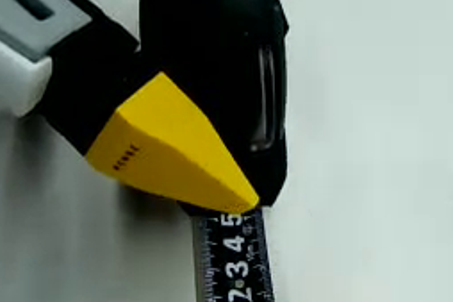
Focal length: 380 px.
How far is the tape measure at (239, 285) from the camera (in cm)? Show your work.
Physical size ≈ 2.5 cm
Endpoints: (198, 291), (271, 282)
Apparent size = sqrt((271 - 198)^2 + (291 - 282)^2) = 74 px
Distance = focal length * physical size / apparent size = 380 * 2.5 / 74 = 12.8 cm
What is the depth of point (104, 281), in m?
0.138
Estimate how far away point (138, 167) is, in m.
0.098
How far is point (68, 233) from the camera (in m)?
0.150
